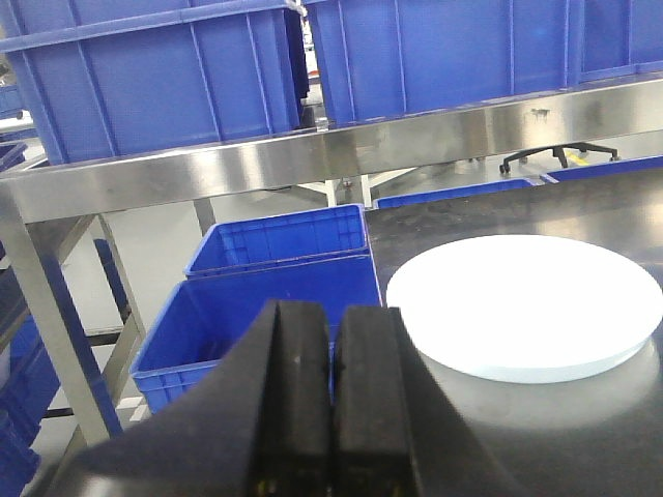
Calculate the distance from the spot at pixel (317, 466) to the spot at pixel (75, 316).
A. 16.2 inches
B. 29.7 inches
B.
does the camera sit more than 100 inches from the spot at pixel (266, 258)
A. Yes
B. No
B.
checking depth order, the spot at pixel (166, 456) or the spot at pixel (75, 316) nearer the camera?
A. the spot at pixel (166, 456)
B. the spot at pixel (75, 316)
A.
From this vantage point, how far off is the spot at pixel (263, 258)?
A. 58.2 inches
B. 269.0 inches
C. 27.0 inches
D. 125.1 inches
A.
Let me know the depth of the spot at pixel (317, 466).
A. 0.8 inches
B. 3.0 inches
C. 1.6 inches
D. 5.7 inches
B.
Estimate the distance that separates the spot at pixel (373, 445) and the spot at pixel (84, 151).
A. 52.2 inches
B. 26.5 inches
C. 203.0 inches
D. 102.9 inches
B.
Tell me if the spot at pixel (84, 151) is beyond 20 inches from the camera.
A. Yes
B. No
A.
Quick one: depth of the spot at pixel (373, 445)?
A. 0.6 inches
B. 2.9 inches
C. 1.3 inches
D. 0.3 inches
B.
